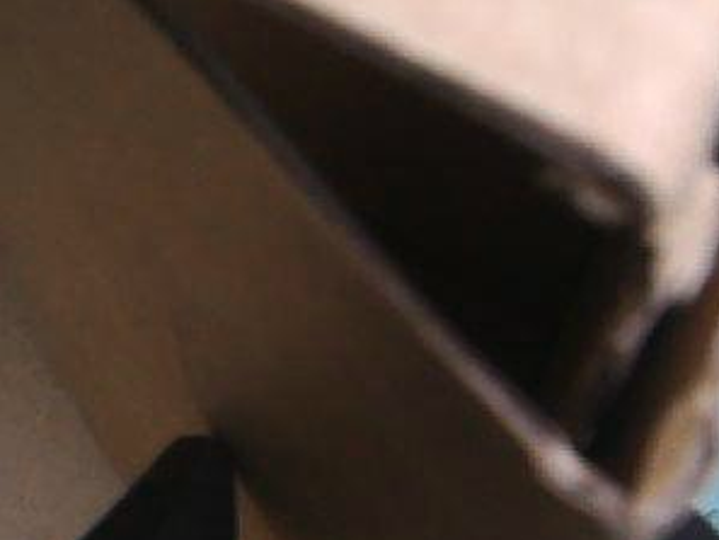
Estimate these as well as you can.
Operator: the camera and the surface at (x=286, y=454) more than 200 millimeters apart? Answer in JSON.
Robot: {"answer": false}
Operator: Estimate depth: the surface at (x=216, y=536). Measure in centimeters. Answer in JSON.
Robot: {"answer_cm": 11.0}
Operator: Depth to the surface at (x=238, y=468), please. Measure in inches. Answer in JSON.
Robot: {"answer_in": 5.3}
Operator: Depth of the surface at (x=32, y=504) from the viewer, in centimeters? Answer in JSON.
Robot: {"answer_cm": 23.6}
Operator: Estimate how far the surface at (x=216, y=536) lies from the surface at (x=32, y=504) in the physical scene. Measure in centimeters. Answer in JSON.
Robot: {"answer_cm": 13.7}
